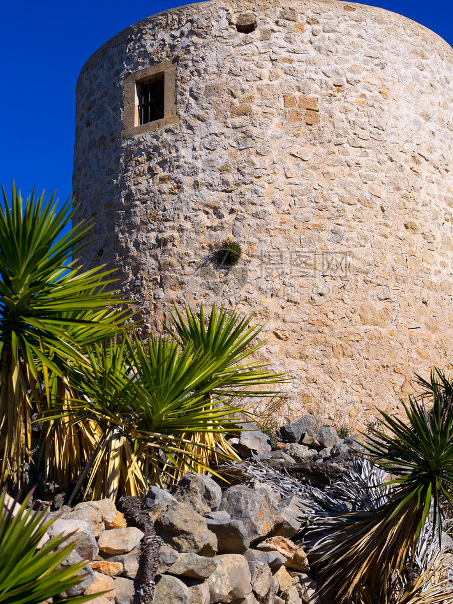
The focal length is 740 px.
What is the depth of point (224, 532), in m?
4.656
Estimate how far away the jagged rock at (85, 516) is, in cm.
408.2
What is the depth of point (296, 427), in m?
6.746
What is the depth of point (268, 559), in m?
4.895
